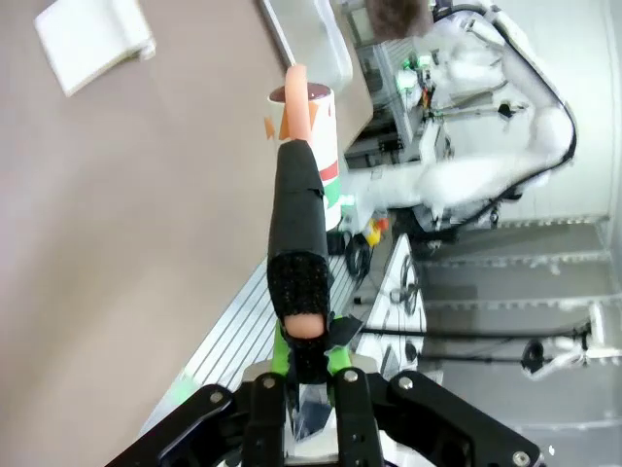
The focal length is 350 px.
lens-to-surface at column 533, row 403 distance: 250 centimetres
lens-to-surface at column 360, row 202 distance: 102 centimetres
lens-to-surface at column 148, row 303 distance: 39 centimetres
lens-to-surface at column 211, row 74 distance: 47 centimetres
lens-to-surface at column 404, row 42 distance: 225 centimetres
